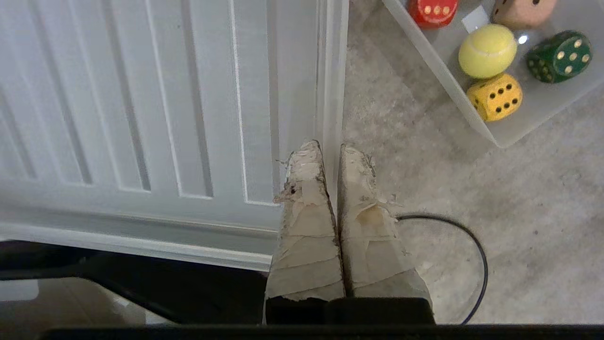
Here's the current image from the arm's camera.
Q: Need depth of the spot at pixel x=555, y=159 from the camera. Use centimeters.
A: 45.6 centimeters
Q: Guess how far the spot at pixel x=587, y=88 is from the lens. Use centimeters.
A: 36.3 centimeters
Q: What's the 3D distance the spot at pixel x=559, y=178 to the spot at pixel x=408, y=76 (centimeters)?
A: 28.8 centimeters
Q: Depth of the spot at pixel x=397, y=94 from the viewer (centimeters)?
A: 44.2 centimeters
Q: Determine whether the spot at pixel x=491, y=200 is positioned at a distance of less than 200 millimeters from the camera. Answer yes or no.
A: No
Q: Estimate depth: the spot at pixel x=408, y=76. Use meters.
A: 0.434 meters
